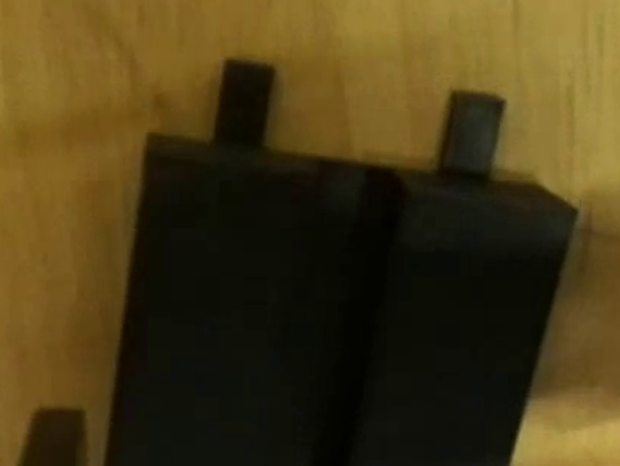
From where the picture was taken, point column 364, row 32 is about 167mm away.
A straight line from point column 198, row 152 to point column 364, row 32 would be 30mm long.
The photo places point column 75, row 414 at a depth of 146mm.
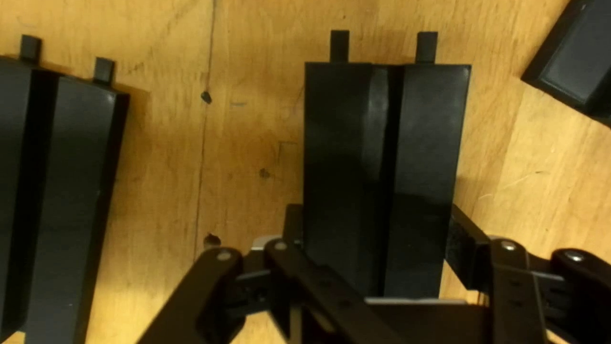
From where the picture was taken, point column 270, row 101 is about 173mm away.
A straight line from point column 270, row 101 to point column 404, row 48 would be 69mm long.
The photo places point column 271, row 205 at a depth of 185mm.
